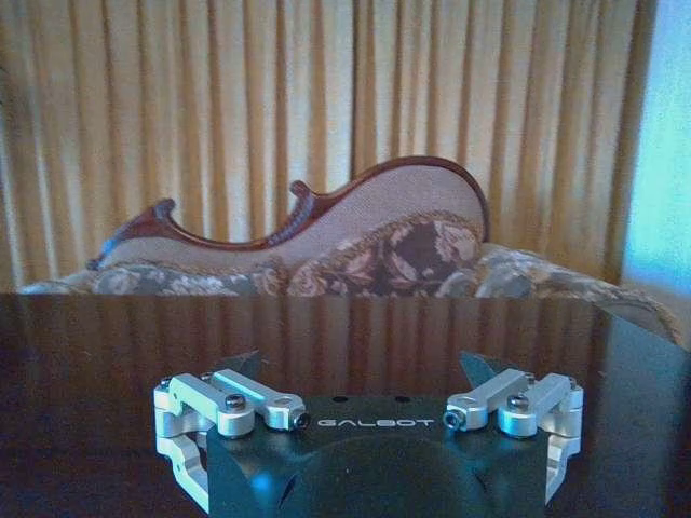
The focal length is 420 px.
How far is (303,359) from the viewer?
0.42m

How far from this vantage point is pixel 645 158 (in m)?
1.88

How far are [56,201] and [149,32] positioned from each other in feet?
3.37

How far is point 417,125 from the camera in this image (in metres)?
2.30

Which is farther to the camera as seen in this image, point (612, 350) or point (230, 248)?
point (230, 248)

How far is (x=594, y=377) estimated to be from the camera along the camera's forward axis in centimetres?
39.7

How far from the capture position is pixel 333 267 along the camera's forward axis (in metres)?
1.56

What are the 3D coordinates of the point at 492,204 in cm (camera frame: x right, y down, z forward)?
(84.9, -31.9, 236.8)

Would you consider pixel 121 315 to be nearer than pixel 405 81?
Yes

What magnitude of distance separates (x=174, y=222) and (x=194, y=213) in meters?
0.53

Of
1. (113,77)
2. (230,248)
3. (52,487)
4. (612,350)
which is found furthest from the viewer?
(113,77)

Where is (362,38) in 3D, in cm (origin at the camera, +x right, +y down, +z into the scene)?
(10.8, -116.0, 218.6)

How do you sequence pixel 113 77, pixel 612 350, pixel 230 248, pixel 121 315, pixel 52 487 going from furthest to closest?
pixel 113 77 > pixel 230 248 > pixel 121 315 > pixel 612 350 > pixel 52 487

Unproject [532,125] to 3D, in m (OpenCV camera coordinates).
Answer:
(1.050, -0.745, 2.310)

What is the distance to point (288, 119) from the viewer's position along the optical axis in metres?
2.24

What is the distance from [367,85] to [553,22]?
1.03m

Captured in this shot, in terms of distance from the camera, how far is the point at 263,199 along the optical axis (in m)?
2.31

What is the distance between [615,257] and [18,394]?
2747 mm

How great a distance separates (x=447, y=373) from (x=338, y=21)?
219.0cm

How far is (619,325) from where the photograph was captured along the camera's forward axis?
53.5 cm

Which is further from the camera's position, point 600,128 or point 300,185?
point 600,128

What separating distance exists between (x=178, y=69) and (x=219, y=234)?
879mm

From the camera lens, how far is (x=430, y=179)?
175.6 cm
